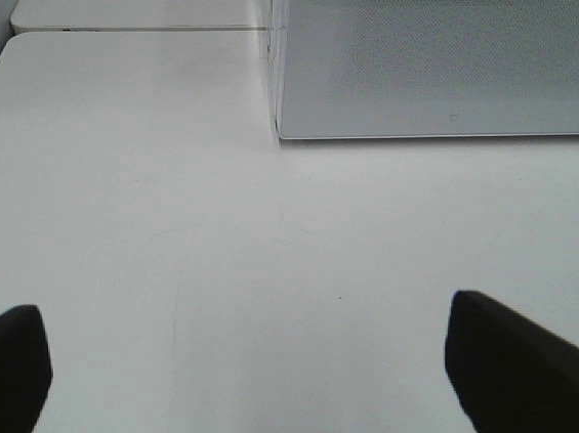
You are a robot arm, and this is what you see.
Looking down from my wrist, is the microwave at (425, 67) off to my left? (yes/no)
no

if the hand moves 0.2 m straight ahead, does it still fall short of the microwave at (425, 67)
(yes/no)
yes

